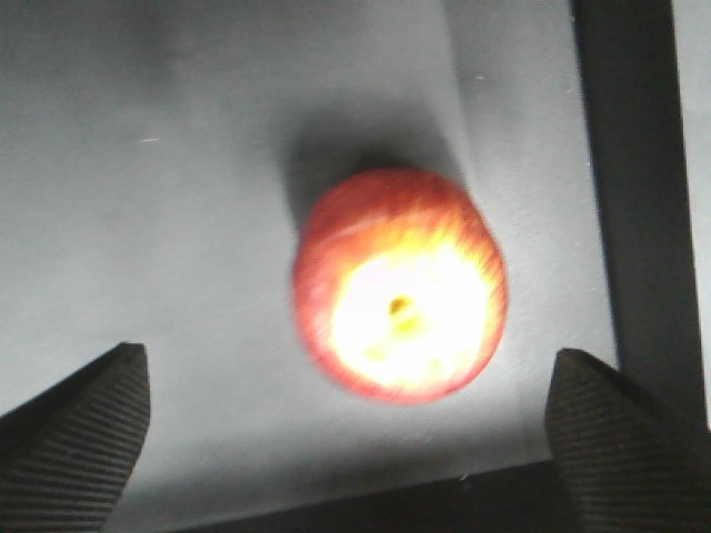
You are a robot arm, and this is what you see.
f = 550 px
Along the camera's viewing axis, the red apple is 16.5 centimeters out.
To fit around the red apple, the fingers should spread 6.8 centimeters.
